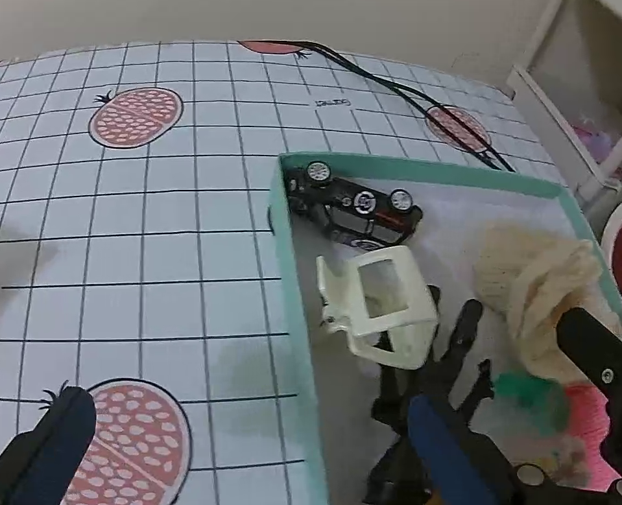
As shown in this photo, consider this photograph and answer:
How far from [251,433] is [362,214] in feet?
0.37

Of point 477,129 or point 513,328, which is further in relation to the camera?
point 477,129

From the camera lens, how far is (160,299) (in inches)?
6.89

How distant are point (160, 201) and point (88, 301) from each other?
0.227 ft

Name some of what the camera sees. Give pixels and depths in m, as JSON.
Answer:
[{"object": "black toy car", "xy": [355, 210], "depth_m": 0.193}, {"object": "teal-rimmed box", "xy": [295, 290], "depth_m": 0.164}]

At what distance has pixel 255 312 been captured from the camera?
183 mm

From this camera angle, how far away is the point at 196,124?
24.7 cm

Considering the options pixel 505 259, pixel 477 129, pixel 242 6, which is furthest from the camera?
pixel 242 6

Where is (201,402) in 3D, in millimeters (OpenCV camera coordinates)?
(-45, 63, 154)

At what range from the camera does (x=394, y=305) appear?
0.16m

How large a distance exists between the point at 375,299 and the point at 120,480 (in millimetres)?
131

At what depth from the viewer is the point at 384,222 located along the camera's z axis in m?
0.19

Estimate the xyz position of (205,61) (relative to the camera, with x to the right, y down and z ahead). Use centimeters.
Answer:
(-8.1, -15.8, 29.3)

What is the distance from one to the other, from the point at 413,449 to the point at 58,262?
0.19 meters

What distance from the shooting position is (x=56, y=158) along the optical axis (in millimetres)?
208

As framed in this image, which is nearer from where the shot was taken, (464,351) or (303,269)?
(464,351)

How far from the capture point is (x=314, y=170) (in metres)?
0.19

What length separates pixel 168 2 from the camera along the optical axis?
0.34 metres
